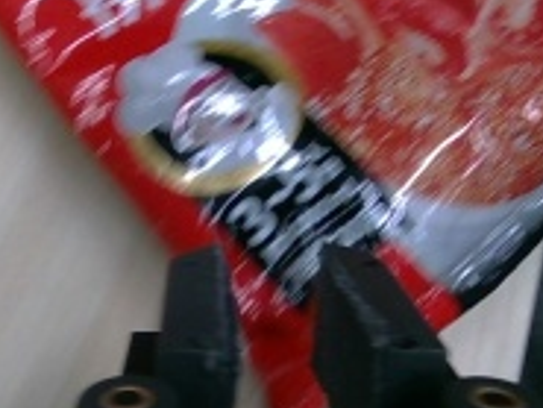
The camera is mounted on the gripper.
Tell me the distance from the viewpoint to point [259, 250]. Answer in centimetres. 13.6 centimetres.
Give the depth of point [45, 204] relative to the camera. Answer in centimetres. 16.1 centimetres.
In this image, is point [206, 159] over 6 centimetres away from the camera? Yes.
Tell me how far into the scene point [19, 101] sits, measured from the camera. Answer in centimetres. 17.0 centimetres.
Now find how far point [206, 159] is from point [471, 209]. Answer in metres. 0.059 metres.
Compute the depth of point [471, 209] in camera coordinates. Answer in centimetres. 14.4 centimetres.
